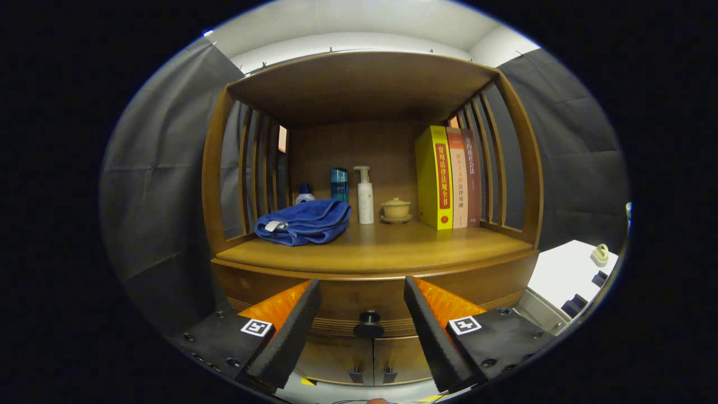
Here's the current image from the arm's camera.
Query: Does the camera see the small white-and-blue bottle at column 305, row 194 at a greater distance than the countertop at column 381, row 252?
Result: Yes.
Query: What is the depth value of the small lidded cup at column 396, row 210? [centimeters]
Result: 48.7
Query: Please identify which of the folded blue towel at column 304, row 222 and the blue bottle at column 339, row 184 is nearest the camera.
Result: folded blue towel
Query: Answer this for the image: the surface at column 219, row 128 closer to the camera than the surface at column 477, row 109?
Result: Yes.
